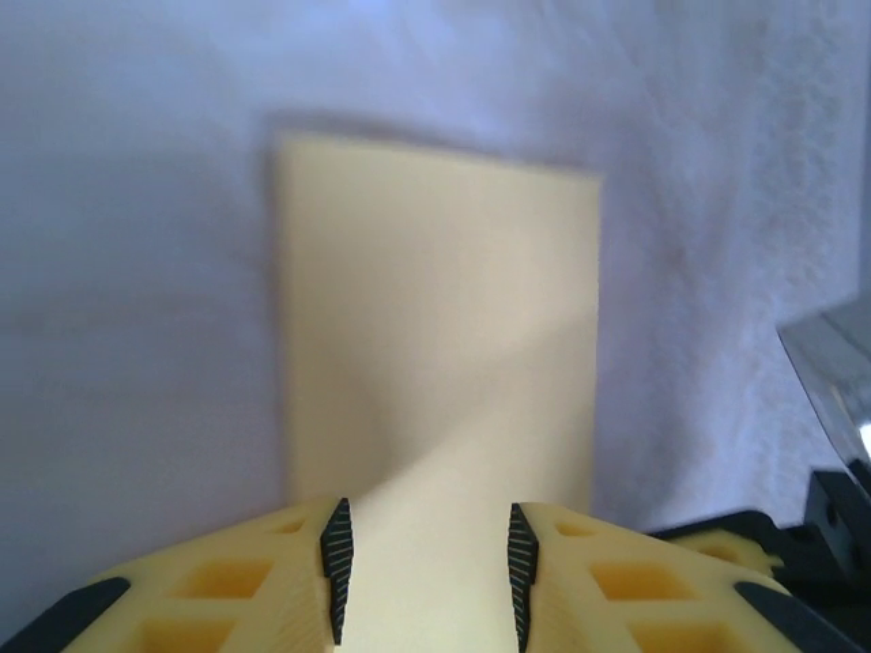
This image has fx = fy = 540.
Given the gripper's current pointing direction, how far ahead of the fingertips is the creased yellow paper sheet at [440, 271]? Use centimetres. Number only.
3.9
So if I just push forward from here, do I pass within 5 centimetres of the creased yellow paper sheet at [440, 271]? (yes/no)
yes
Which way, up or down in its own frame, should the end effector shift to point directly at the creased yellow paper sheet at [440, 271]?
up
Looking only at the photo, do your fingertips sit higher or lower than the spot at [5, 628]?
higher
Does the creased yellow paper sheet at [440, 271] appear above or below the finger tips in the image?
above
